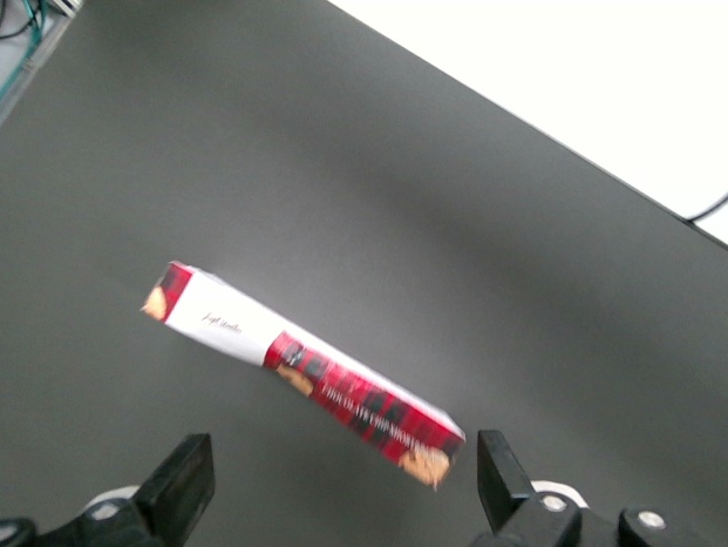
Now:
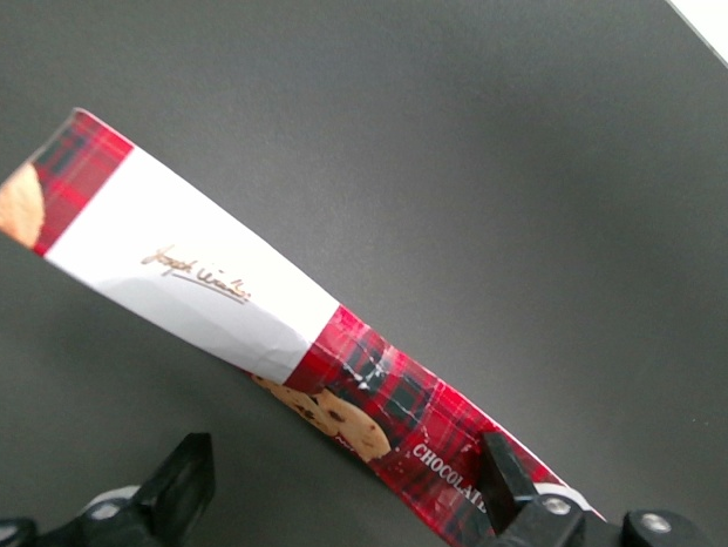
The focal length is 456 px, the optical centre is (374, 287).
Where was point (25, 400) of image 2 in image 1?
[179, 363]
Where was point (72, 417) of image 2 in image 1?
[197, 368]
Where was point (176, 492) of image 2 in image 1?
on the gripper
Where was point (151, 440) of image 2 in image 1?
[230, 374]
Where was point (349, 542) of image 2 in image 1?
[322, 413]
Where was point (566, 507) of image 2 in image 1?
on the gripper
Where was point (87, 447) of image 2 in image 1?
[205, 379]
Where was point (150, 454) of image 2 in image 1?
[230, 380]
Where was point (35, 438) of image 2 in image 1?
[185, 377]
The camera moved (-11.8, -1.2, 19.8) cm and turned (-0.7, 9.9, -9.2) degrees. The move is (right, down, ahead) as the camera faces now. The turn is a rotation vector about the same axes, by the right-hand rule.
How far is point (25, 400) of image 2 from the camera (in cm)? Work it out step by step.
Same point in image 1: (179, 363)
Lens distortion: small
Corrected for the turn = (179, 363) rotated by (0.7, -9.9, 9.2) degrees = (67, 323)
Shift in y = 323 - 400 = -77 px
Pixels from centre = 323 - 287 = 36 px
Depth = (focal length · move down - pixels from centre · move ahead) / shift = (456 · (-1.2) - 36 · 19.8) / (-77) = (-547.2 - 712.8) / (-77) = -1260 / (-77) = 16.4 cm
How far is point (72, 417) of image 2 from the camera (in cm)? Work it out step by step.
Same point in image 1: (197, 368)
Lens distortion: small
Corrected for the turn = (197, 368) rotated by (0.7, -9.9, 9.2) degrees = (88, 331)
Shift in y = 331 - 417 = -86 px
Pixels from centre = 331 - 287 = 44 px
Depth = (focal length · move down - pixels from centre · move ahead) / shift = (456 · (-1.2) - 44 · 19.8) / (-86) = (-547.2 - 871.2) / (-86) = -1418.4 / (-86) = 16.5 cm
